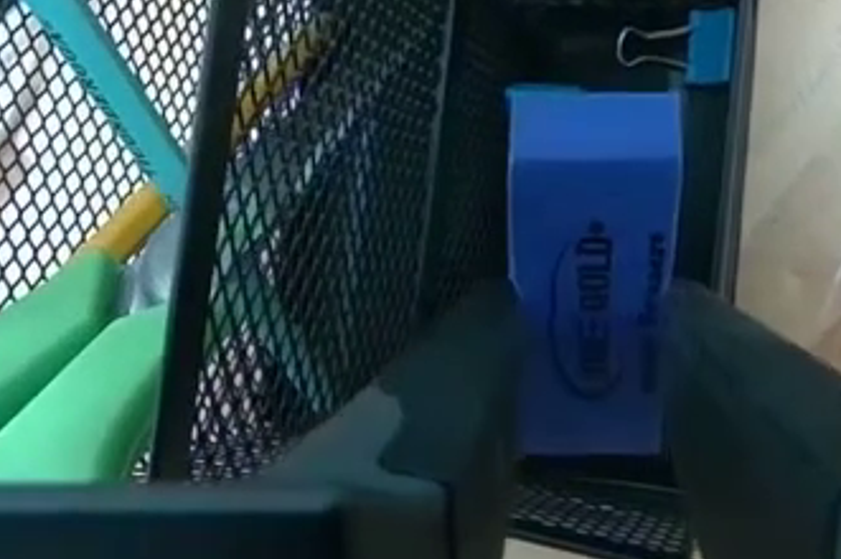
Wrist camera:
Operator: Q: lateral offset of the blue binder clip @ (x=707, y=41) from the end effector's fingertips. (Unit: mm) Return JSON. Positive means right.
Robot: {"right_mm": 29}
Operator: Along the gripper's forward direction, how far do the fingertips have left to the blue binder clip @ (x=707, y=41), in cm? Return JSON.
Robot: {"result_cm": 6.8}
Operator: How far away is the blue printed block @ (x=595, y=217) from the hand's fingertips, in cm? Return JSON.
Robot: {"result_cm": 1.9}
